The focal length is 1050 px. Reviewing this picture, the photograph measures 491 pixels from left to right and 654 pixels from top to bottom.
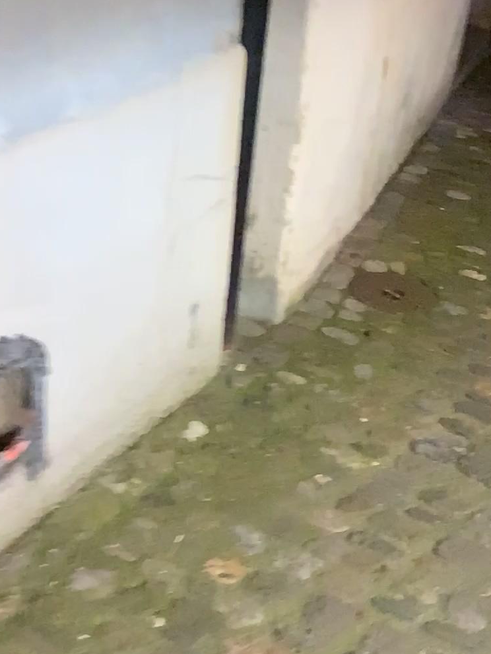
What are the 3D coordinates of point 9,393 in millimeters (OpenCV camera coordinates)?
(-385, 106, 1783)

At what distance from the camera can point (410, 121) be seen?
4.15 m

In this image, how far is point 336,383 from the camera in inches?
100

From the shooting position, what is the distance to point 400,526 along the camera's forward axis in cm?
208

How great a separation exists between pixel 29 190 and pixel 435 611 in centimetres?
100

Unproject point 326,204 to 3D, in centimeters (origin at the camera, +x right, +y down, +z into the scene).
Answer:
(24, -36, 309)

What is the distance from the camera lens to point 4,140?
1.57 m

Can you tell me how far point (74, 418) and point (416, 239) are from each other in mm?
1736

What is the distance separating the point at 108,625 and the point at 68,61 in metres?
0.90

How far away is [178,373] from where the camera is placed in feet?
7.83

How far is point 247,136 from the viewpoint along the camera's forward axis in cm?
247

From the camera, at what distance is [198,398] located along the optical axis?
2.41 m

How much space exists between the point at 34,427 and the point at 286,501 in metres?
0.52

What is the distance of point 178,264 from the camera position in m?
2.24

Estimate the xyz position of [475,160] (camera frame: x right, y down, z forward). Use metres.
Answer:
(0.96, -0.69, 4.31)

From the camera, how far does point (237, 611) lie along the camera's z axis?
1822 millimetres
